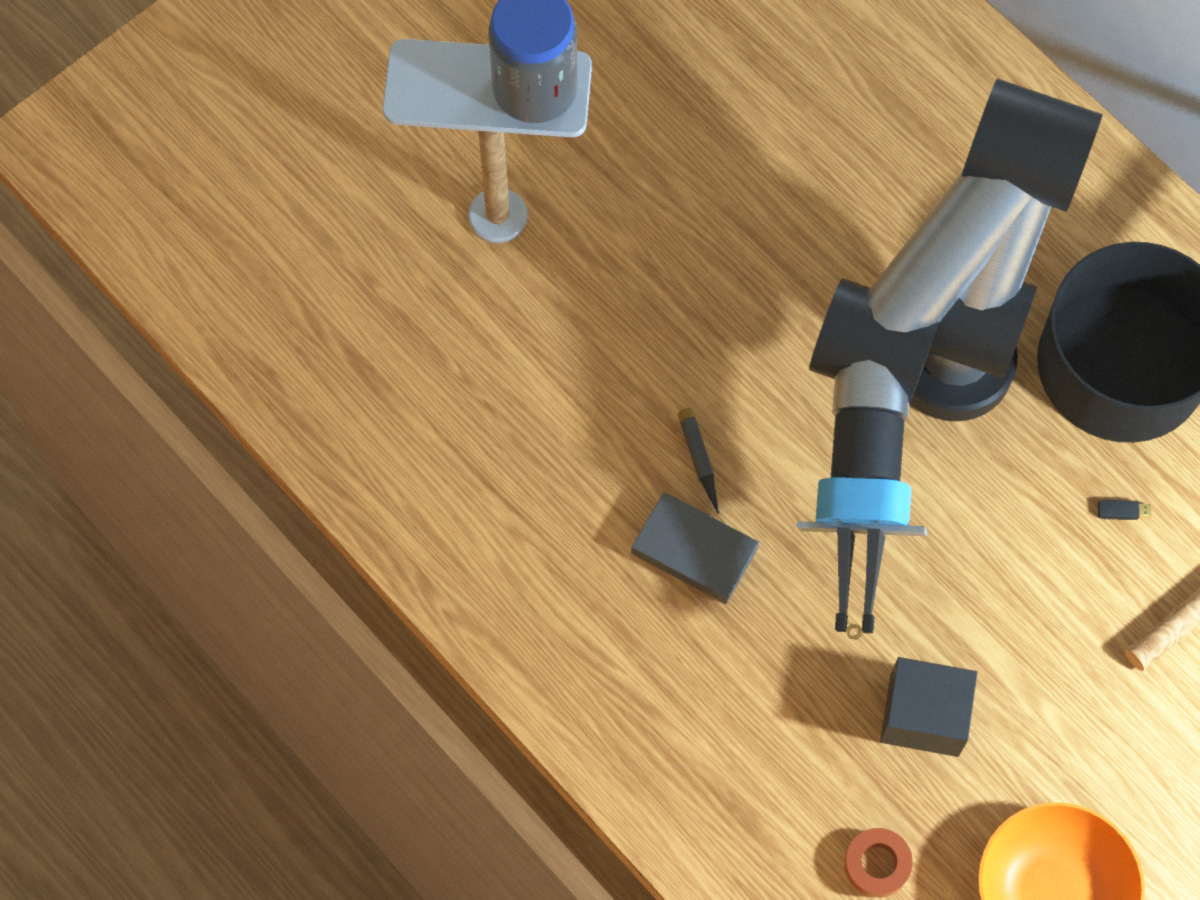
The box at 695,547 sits 8 feet from the camera.
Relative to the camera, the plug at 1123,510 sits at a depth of 8 feet.
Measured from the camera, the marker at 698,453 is 8 feet away.
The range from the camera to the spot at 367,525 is 8 feet.
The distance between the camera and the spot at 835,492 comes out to 7 feet.
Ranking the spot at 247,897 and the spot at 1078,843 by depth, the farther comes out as the spot at 247,897.
